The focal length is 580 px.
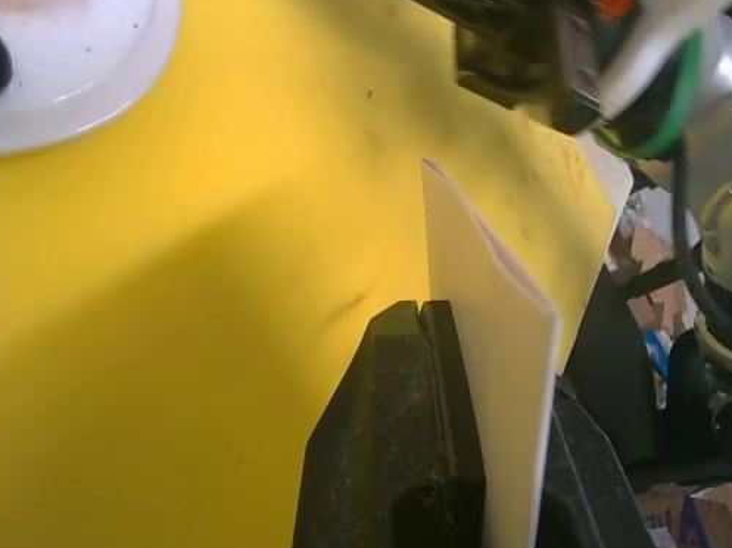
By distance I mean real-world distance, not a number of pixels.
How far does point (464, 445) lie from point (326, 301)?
108 mm

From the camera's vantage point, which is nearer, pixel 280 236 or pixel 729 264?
pixel 280 236

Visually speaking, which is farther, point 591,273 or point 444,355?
point 591,273

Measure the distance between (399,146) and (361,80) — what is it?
29 millimetres

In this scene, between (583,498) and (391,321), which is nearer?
(583,498)

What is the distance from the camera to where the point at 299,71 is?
0.192m

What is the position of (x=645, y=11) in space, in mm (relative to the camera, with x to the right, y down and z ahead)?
(81, -76, 164)

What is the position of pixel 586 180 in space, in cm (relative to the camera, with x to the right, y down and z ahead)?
(15.4, -6.5, 39.8)

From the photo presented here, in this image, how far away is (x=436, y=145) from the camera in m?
0.245

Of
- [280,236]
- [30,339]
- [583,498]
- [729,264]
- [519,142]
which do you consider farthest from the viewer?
[519,142]

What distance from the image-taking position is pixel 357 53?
223 mm

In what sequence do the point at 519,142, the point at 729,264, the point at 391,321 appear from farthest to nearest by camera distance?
1. the point at 519,142
2. the point at 729,264
3. the point at 391,321

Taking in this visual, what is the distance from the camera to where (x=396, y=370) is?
2.75 inches

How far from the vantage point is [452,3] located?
0.168m

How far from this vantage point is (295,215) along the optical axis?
168mm

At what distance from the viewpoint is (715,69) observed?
0.622 ft

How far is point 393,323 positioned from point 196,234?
7.5 cm

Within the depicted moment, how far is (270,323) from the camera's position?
147 millimetres

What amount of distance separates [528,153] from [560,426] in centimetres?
28.1

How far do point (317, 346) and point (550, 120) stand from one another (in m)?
0.088

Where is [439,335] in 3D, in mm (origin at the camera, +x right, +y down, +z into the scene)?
(10, 8, 76)

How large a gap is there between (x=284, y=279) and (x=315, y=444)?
9.5 centimetres

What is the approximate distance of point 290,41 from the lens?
0.194 m
